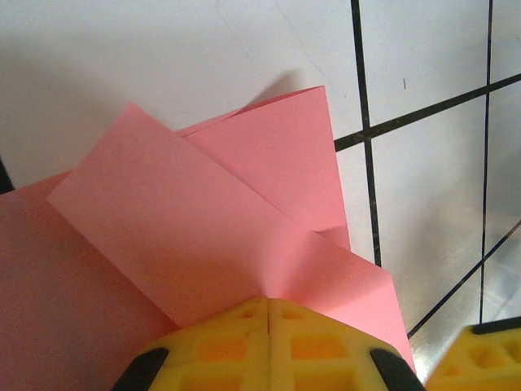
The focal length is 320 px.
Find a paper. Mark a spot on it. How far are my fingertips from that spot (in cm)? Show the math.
Where the fingertips would meet: at (263, 314), depth ~ 9.4 cm
Paper: at (189, 232), depth ~ 7.2 cm
Ahead = object depth - fingertip depth = 7.2 - 9.4 = -2.2 cm
Right of the fingertips ~ -1.7 cm
Down from the fingertips ~ -2.6 cm
Total distance = sqrt(ahead**2 + right**2 + down**2) = sqrt((-2.2)**2 + (-1.7)**2 + (-2.6)**2) = 3.8 cm
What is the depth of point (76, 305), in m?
0.065
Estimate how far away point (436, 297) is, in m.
0.163
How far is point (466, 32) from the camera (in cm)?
14.1
